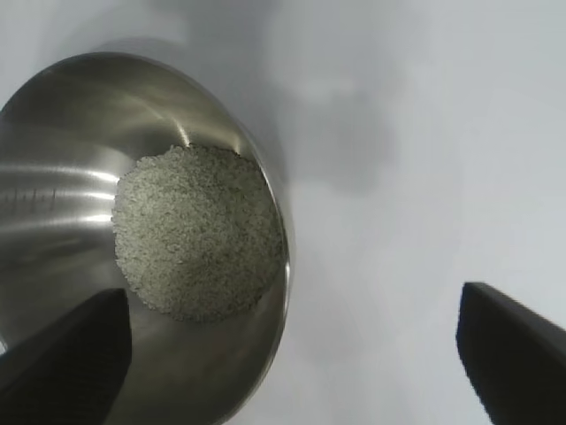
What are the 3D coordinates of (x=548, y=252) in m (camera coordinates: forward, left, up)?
(0.166, -0.095, -0.018)

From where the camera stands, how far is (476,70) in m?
0.170

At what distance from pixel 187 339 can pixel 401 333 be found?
9.1 centimetres

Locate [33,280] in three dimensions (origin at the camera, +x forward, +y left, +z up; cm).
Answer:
(18.9, 10.4, -3.2)

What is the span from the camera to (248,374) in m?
0.150

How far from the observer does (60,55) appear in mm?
223

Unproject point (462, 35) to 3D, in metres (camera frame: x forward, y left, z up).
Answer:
(0.171, -0.066, 0.062)

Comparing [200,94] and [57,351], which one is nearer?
[57,351]

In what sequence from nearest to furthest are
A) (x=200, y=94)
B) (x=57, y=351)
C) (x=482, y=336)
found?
(x=57, y=351), (x=482, y=336), (x=200, y=94)

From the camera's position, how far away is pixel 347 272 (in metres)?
0.187

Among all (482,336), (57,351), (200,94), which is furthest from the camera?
(200,94)

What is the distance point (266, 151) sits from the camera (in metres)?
0.195

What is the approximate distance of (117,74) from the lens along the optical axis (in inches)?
6.37

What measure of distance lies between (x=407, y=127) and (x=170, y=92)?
92mm

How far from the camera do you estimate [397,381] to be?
0.601ft

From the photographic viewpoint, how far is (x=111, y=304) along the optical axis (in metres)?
0.109

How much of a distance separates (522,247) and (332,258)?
71 mm

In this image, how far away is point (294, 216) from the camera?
7.58 inches

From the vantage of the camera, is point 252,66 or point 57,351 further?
point 252,66

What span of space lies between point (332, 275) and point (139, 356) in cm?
8.8

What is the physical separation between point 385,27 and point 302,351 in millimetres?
137

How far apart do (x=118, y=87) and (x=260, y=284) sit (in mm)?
97

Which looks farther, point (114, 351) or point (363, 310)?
point (363, 310)
